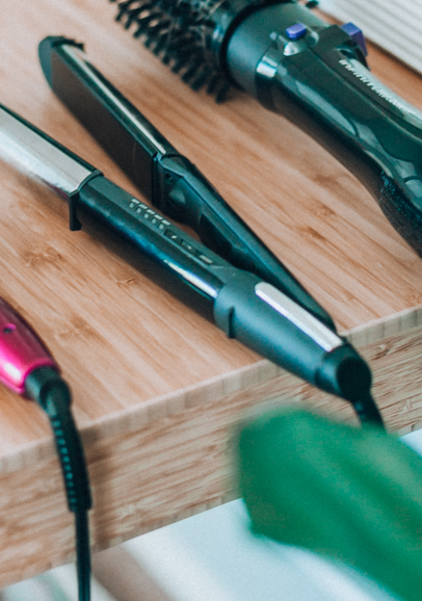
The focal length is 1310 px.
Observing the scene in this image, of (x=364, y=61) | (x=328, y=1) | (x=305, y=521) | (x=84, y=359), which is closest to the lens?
(x=305, y=521)

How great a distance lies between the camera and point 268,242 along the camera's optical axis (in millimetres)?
554

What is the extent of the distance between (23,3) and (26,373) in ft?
1.05

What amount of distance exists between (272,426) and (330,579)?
2.87 ft

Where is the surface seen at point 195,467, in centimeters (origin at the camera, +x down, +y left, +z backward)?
(6, 1, -51)

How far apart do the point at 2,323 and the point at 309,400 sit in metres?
0.13

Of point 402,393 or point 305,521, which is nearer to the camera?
point 305,521

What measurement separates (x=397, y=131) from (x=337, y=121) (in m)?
0.03

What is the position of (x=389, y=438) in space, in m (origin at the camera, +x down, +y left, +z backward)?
(0.03, -0.04, -0.29)

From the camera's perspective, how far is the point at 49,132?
2.02 feet

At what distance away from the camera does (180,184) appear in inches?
21.4

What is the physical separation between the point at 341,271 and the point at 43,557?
0.16m

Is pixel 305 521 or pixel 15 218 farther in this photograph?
pixel 15 218

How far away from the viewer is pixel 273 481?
27 centimetres

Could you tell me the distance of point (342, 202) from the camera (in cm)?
58

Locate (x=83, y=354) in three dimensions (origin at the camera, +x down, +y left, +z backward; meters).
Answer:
(0.02, 0.05, -0.50)

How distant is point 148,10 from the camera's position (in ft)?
2.15

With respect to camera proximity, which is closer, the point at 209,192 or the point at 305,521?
the point at 305,521

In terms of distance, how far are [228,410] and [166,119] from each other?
0.19m

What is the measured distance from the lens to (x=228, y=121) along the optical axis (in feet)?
2.08

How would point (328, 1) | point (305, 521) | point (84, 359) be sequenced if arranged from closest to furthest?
point (305, 521)
point (84, 359)
point (328, 1)

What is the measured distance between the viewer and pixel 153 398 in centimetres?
48

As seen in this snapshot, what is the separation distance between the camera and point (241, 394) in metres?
0.50
